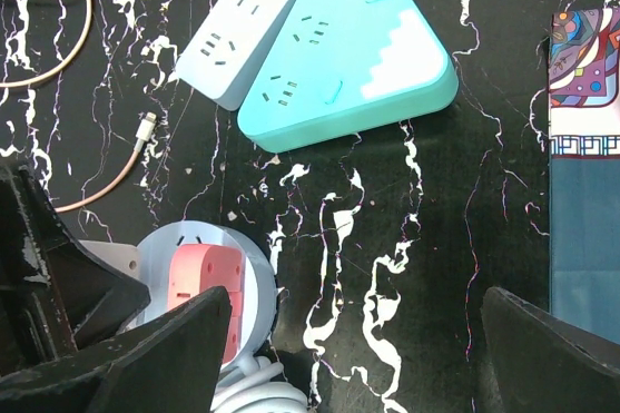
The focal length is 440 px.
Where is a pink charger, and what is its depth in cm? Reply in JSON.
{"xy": [202, 267], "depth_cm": 21.2}
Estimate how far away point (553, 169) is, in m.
0.262
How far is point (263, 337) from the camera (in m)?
0.286
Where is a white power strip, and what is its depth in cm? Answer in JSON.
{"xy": [220, 61], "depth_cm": 28.6}
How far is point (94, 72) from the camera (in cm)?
33.7
